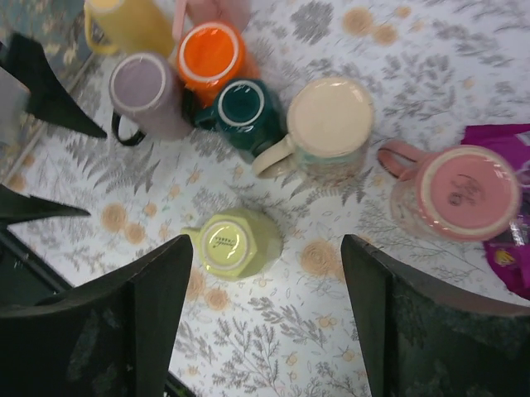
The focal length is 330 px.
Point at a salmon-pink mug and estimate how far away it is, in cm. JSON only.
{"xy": [457, 193], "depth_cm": 28.0}
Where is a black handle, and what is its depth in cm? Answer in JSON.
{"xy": [137, 138], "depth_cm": 44.8}
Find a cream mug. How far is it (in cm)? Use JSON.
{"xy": [330, 115], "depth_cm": 28.0}
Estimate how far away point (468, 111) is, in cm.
39.2
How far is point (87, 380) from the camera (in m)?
0.068
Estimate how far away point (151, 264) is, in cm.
10.4
